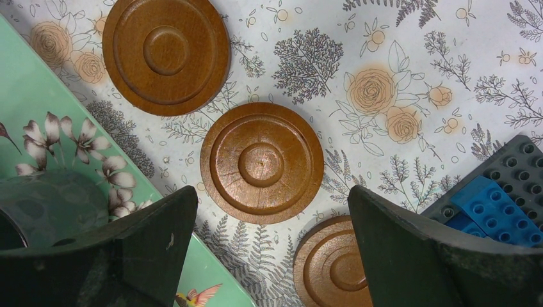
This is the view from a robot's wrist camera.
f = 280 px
Looking at the picture, would you say the dark brown coaster at <260, 157> is left or right of the green floral tray at <55, 137>?
A: left
B: right
Answer: B
Moving 4 centimetres along the pointing direction, do the gripper's fingertips overshoot the green floral tray at <55, 137>?
A: No
B: Yes
Answer: A
Does moving the gripper forward 20 centimetres result in the fingertips stopping short of the dark brown coaster at <260, 157>?
A: No
B: Yes
Answer: A
